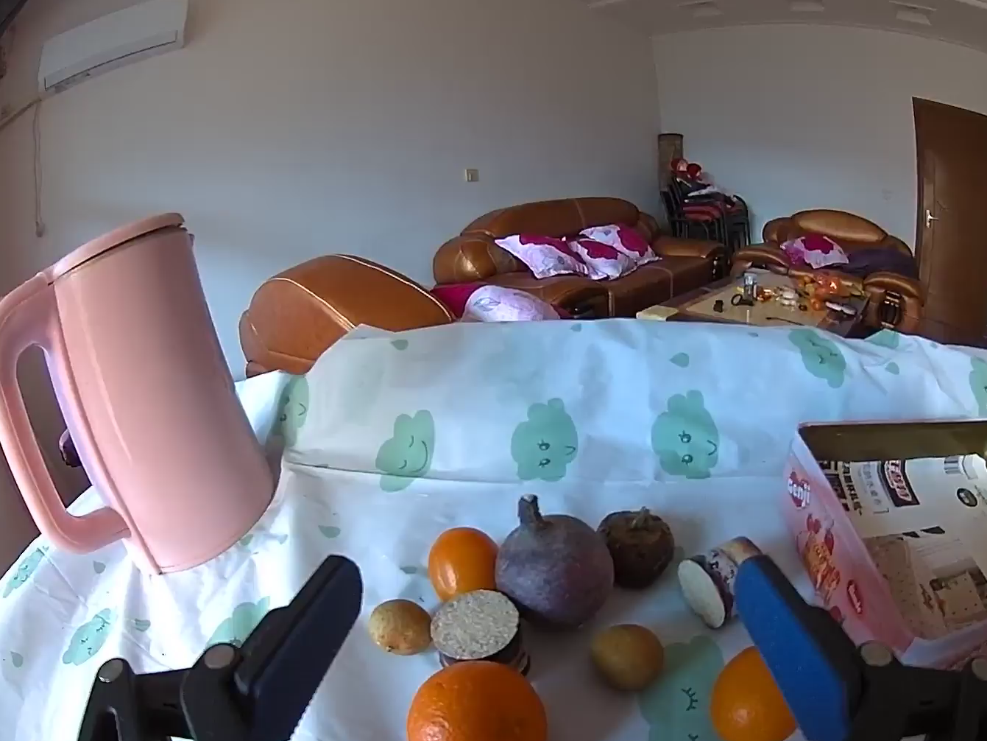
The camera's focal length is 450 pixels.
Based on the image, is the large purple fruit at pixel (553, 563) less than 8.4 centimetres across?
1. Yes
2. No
1. Yes
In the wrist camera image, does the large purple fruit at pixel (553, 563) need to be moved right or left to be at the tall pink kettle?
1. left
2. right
1. left
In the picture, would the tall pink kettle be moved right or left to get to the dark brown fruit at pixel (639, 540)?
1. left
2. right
2. right
